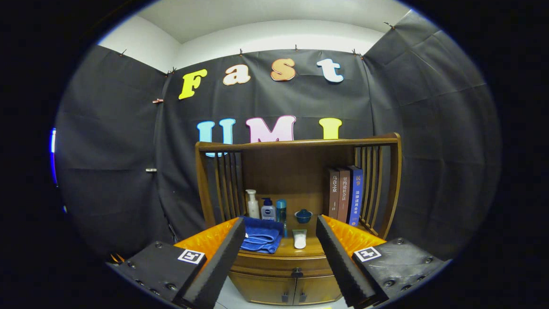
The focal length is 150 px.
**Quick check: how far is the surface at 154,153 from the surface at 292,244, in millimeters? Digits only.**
1363

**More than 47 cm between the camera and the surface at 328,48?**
yep

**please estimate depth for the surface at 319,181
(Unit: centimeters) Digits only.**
67

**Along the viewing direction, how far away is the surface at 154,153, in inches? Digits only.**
43

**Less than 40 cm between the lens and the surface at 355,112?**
nope

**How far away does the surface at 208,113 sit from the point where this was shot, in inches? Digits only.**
41

